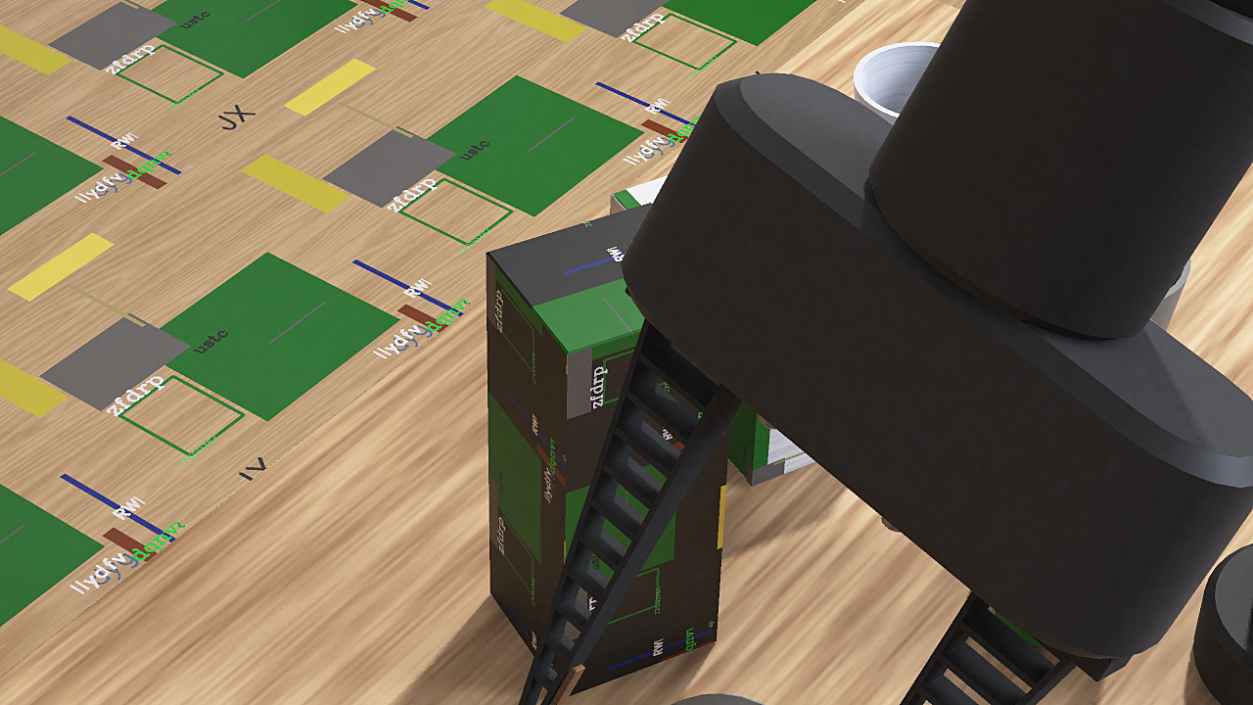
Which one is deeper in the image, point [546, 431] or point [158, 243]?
Point [158, 243]
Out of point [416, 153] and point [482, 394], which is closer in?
Point [482, 394]
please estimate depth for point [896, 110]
1.31 m
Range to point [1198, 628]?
1.11 m
